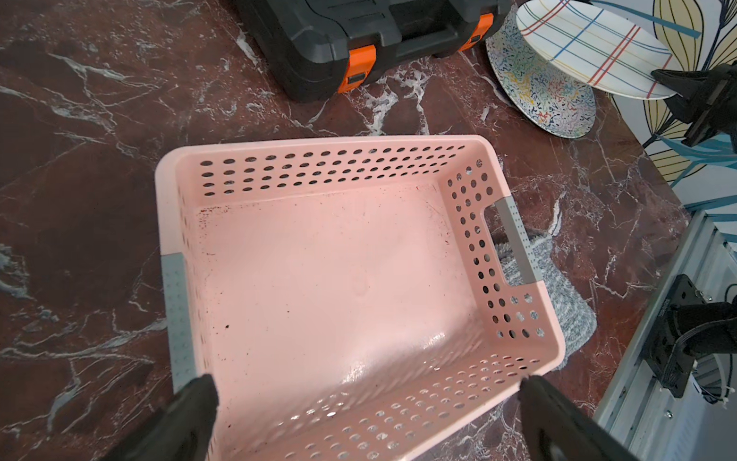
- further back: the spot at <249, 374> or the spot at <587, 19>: The spot at <587, 19>.
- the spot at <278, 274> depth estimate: 28.7 cm.
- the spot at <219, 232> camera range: 27.7 cm.
